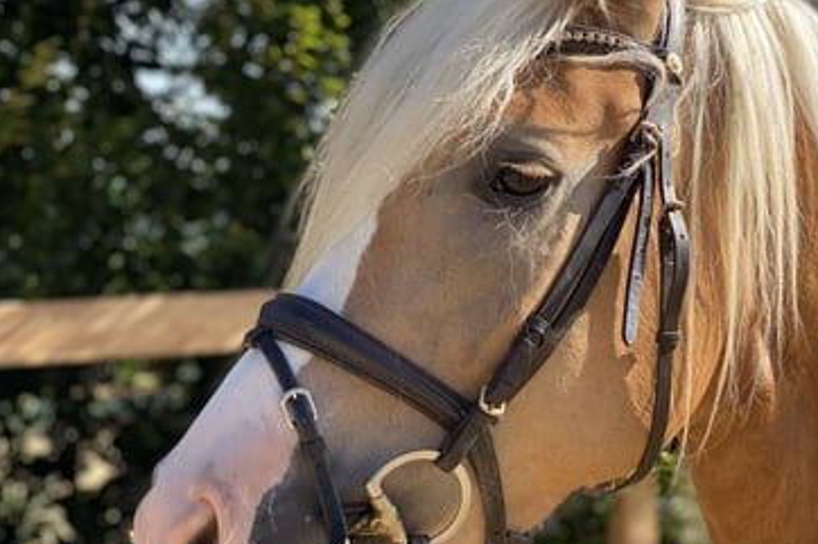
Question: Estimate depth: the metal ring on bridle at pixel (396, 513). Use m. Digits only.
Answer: 1.4

